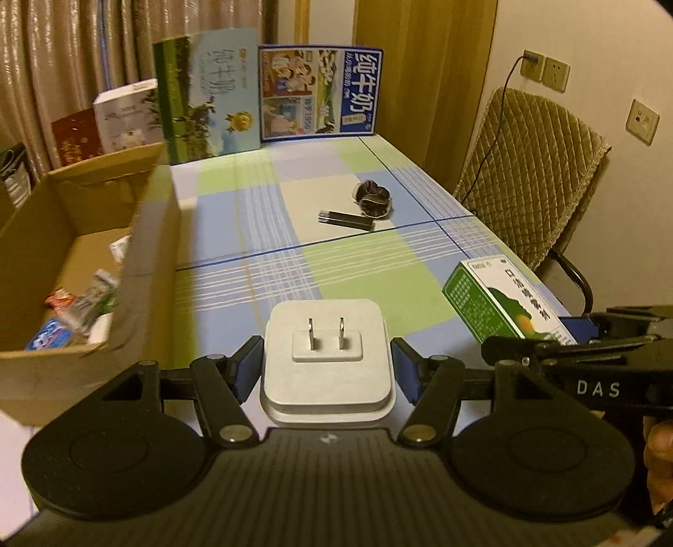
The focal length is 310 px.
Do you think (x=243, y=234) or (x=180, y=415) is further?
(x=243, y=234)

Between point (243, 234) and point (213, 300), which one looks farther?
point (243, 234)

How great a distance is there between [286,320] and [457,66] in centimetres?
99.9

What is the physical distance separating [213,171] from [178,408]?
46.4 centimetres

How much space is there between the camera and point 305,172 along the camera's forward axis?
1.880 feet

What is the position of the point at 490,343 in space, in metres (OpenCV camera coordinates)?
(0.100, 0.048, 0.172)

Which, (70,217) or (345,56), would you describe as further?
(345,56)

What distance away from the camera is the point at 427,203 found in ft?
1.711

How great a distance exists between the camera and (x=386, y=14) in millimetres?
602

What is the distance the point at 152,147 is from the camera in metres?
0.364

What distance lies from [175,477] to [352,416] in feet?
0.283

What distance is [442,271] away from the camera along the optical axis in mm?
401

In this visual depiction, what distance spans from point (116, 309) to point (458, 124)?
3.600 ft

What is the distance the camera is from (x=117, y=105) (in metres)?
0.441

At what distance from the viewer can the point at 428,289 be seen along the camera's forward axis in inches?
14.81

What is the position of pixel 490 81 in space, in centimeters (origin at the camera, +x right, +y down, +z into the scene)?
(54.2, -61.8, 81.5)

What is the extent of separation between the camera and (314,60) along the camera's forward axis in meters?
0.569
